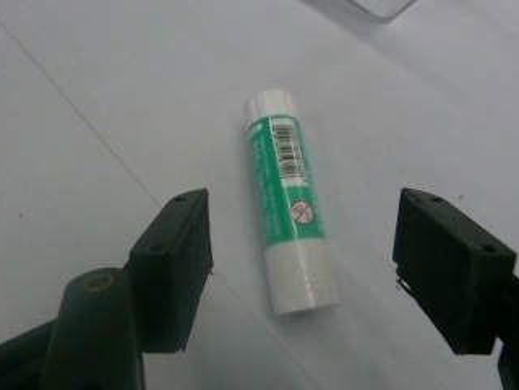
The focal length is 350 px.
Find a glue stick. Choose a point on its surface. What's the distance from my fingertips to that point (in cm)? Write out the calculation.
Where the fingertips would meet: at (299, 215), depth ~ 11.2 cm
Glue stick: at (302, 280), depth ~ 12.7 cm
Ahead = object depth - fingertip depth = 12.7 - 11.2 = 1.5 cm
Right of the fingertips ~ 0.2 cm
Down from the fingertips ~ 2.4 cm
Distance = sqrt(ahead**2 + right**2 + down**2) = sqrt(1.5**2 + 0.2**2 + 2.4**2) = 2.8 cm
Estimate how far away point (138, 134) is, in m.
0.182
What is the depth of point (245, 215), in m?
0.164
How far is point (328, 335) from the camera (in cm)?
14.4
